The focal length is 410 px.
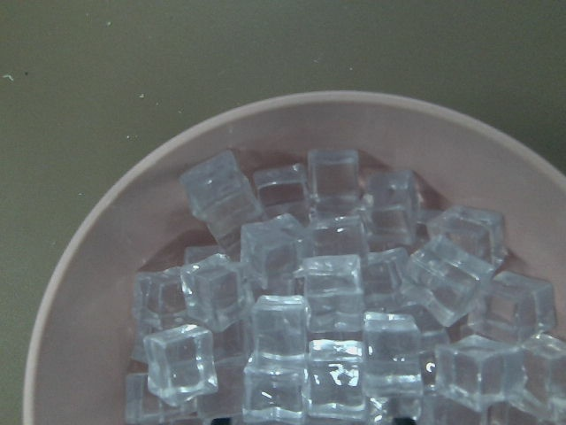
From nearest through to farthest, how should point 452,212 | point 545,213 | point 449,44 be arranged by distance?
1. point 545,213
2. point 452,212
3. point 449,44

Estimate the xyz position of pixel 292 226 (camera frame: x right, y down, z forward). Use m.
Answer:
(0.004, 0.005, 0.165)

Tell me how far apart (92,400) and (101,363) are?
0.53 inches

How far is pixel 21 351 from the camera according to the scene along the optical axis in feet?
0.768

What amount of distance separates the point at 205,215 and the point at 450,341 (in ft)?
0.344

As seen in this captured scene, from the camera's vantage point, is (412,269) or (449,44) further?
(449,44)

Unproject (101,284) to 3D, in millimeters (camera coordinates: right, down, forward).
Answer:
(-70, 27, 159)

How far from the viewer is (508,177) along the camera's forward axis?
14.9 centimetres

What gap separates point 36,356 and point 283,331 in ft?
0.284

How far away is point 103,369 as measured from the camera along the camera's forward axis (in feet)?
0.531

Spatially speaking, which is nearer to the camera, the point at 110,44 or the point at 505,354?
the point at 505,354

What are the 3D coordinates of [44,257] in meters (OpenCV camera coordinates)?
(-0.138, 0.024, 0.237)

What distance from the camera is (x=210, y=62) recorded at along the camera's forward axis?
0.777ft

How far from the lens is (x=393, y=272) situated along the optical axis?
0.162 meters

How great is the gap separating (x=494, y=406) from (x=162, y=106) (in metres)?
0.217

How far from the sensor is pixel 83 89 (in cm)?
24.2

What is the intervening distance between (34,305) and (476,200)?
0.782 feet

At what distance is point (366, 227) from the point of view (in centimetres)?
16.6

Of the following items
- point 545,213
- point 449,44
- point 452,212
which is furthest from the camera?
point 449,44

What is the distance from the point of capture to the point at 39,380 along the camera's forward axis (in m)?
0.136

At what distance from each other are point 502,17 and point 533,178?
132 mm

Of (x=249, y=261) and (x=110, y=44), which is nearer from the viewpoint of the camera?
(x=249, y=261)

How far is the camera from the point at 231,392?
167 mm
